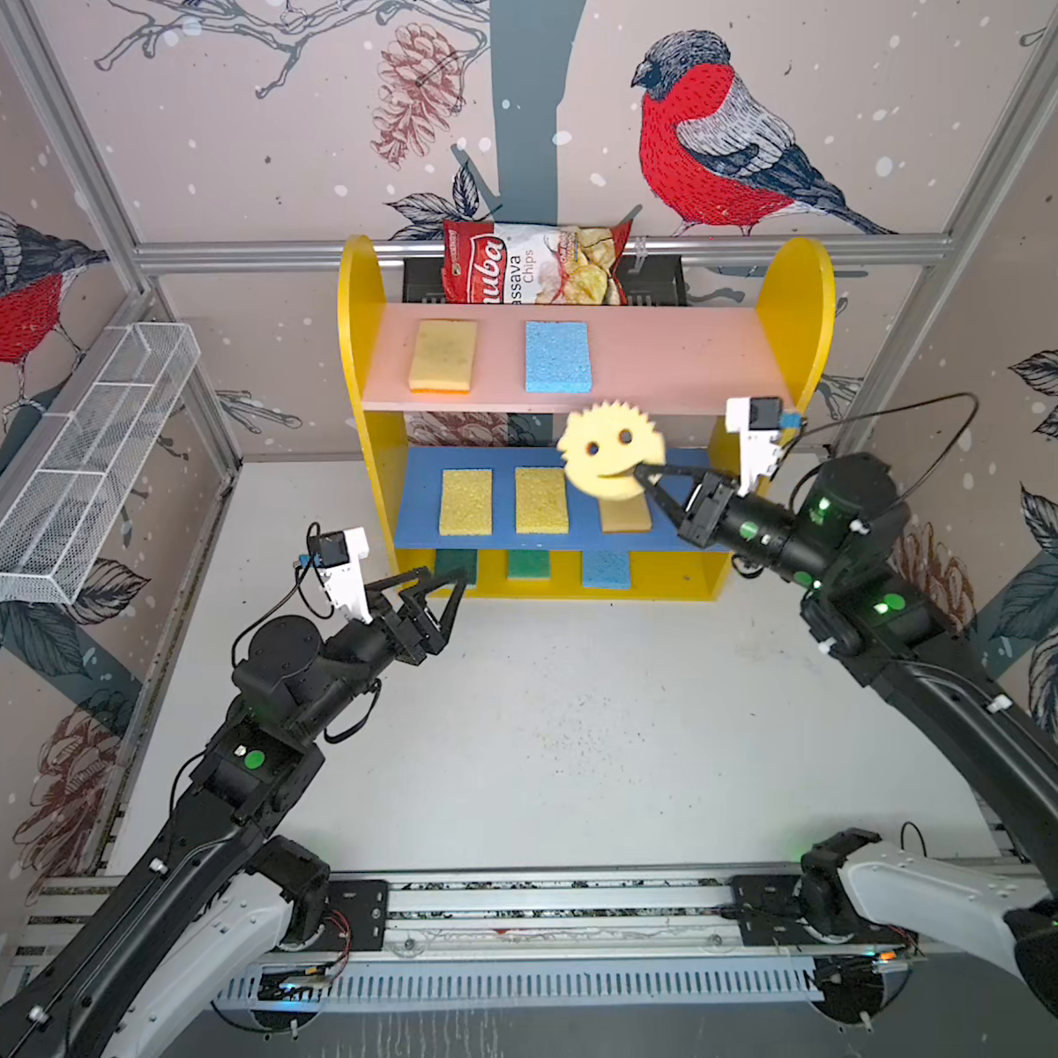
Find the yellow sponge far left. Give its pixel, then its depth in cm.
(540, 498), 95.8 cm
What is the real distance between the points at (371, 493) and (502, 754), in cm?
39.5
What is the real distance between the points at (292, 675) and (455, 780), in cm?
44.1
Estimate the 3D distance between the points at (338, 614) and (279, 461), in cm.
73.3
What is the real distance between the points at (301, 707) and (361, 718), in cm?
8.9
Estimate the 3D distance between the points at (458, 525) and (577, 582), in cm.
23.3
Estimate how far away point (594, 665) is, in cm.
95.5
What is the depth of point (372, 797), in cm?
85.1
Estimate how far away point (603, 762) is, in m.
0.869
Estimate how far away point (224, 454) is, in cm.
123.1
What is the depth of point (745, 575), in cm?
64.5
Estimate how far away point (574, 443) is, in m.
0.652
